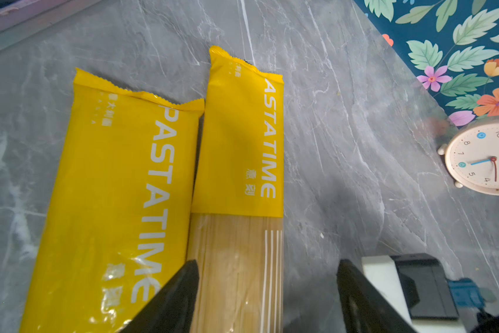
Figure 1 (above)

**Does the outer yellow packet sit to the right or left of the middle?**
left

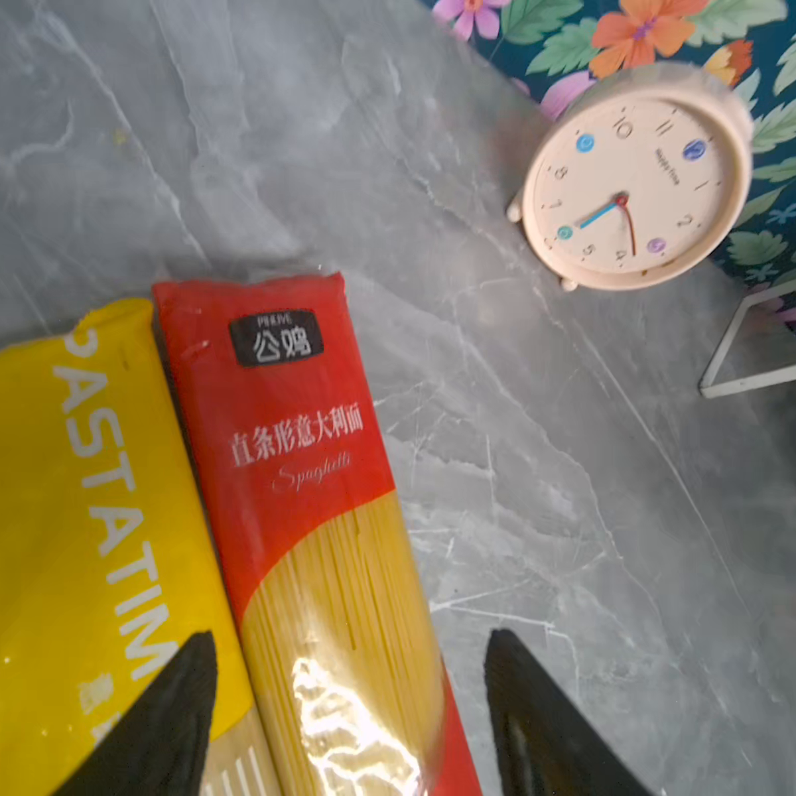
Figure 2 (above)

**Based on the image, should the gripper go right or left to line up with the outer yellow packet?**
left

